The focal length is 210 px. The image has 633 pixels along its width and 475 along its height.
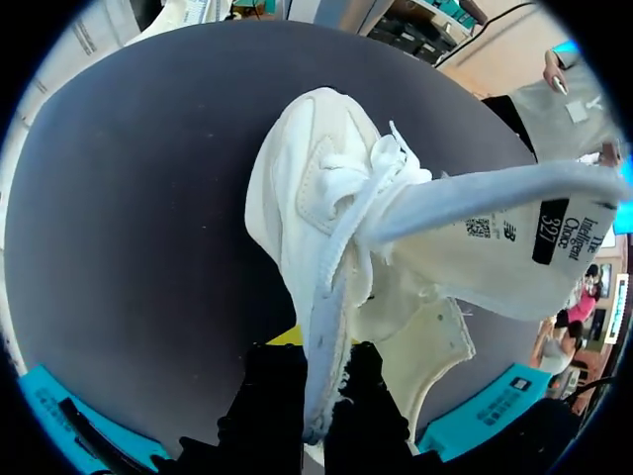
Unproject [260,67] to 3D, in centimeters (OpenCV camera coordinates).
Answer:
(-6.4, -20.8, 17.9)

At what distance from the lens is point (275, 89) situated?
181 mm

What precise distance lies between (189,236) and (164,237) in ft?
0.086

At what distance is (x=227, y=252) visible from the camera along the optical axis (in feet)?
0.540

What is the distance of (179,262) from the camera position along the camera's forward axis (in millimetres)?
154

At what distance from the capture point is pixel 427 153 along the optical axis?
220 mm

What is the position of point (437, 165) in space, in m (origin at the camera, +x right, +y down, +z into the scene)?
(0.158, -0.098, 0.223)

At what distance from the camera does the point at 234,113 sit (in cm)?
17.1

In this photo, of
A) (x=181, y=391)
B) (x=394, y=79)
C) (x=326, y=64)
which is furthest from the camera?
(x=394, y=79)

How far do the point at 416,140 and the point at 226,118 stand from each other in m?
0.222

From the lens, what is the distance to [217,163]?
0.166 meters

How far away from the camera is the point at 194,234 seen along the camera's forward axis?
159 millimetres

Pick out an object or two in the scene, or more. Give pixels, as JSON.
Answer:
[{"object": "tongue", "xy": [495, 228]}]

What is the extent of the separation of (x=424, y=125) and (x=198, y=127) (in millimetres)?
277

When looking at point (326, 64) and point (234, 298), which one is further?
point (326, 64)

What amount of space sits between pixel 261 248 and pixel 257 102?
0.152m

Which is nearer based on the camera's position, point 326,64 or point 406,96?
point 326,64

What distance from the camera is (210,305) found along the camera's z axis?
15.8 cm
